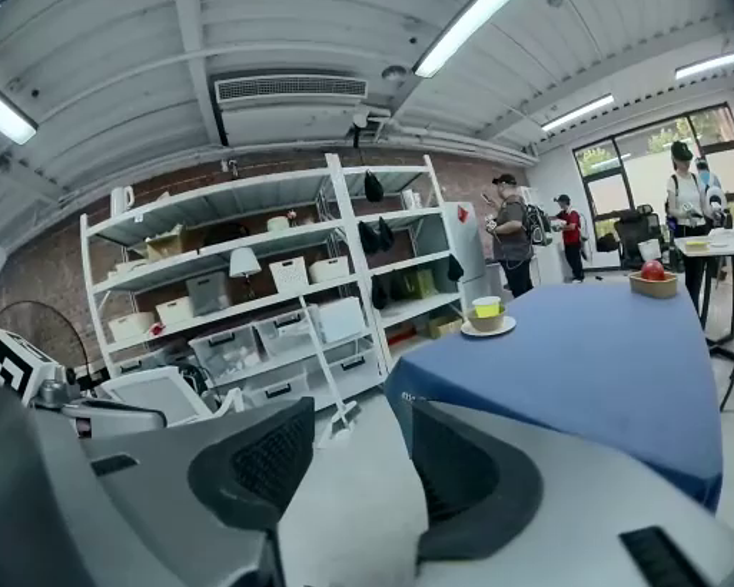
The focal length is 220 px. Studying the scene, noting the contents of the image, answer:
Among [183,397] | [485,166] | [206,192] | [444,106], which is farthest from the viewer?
[485,166]

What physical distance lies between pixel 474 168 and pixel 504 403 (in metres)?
3.898

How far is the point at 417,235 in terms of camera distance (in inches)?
93.87

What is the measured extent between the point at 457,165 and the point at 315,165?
220.1 centimetres

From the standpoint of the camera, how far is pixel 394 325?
231.6 cm

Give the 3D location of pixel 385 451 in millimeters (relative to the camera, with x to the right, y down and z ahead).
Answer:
(117, 939, 1107)

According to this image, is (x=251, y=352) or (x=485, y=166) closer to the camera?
(x=251, y=352)

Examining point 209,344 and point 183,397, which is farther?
point 209,344

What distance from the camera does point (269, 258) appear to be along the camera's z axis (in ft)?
6.128

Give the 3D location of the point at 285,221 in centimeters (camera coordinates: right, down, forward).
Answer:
(-64.9, -58.1, 160.4)

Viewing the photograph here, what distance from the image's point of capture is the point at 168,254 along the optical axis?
1114 mm

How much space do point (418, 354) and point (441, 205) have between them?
175.6 centimetres

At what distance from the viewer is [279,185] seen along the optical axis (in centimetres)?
146.5

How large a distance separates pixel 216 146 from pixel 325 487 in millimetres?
2833

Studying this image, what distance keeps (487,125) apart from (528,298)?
3.569 meters

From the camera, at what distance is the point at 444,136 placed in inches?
91.18

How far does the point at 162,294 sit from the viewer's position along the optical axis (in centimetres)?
148.6

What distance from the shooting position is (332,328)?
1.432m

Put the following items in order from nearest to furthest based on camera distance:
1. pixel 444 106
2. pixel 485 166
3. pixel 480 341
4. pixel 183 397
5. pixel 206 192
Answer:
1. pixel 480 341
2. pixel 183 397
3. pixel 206 192
4. pixel 444 106
5. pixel 485 166

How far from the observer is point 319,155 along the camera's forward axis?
6.863ft

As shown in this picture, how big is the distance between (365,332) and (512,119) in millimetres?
3640

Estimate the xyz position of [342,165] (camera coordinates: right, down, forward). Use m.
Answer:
(-0.266, -1.446, 2.206)

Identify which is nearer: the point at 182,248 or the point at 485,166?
the point at 182,248
